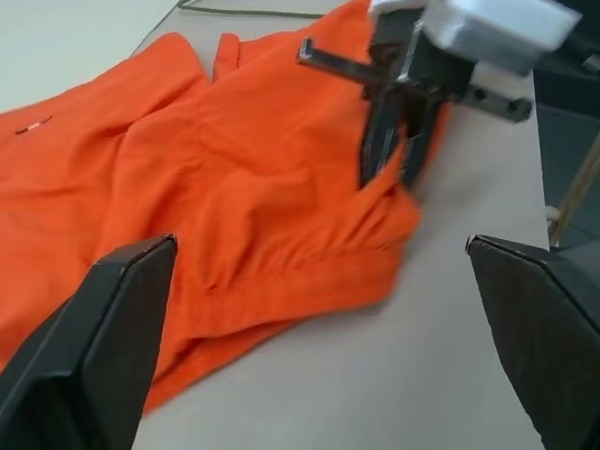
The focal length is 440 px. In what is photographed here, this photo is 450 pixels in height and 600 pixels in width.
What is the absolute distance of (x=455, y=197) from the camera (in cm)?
27.9

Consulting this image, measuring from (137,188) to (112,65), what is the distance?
221 mm

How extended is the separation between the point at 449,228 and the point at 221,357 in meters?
0.151

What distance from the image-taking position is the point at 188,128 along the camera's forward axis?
320 millimetres

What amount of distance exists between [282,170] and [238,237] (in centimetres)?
6.9

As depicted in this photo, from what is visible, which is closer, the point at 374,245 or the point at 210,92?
the point at 374,245

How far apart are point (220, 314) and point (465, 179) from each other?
177 mm

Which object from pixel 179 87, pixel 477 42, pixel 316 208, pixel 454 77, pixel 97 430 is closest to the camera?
pixel 97 430

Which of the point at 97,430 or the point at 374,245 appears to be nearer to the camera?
the point at 97,430

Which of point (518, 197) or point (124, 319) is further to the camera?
point (518, 197)

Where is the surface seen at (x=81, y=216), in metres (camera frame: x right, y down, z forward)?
(-0.148, -0.006, 0.288)

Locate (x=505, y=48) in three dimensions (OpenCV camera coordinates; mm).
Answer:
(72, -62, 156)

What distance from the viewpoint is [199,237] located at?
0.819 ft

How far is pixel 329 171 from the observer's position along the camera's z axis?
0.290 meters

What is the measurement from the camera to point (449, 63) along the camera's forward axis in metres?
0.204

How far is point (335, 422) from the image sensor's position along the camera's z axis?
203 mm

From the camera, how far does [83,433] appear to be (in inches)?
2.41

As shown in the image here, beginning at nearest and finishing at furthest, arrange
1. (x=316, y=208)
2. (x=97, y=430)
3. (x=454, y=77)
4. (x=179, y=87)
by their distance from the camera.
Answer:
(x=97, y=430) → (x=454, y=77) → (x=316, y=208) → (x=179, y=87)

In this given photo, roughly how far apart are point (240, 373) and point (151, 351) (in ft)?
0.486

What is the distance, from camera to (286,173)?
0.937 ft

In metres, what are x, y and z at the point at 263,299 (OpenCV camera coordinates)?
(-0.020, 0.039, 0.231)

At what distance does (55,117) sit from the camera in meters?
0.363

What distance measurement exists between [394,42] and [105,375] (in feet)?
0.690
